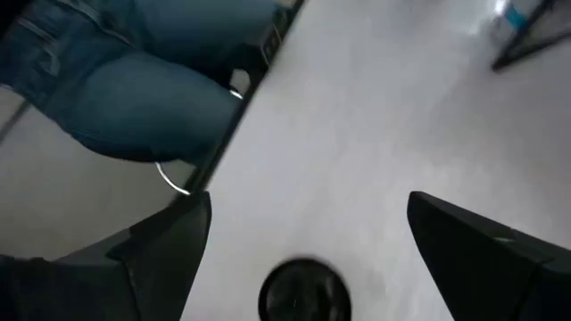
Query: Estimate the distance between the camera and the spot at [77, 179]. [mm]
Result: 1298 millimeters
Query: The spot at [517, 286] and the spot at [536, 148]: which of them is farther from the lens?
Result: the spot at [536, 148]
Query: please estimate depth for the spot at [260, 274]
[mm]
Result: 333 millimeters
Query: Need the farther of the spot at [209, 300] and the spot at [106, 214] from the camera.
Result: the spot at [106, 214]
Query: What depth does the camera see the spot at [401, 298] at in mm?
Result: 300 millimeters
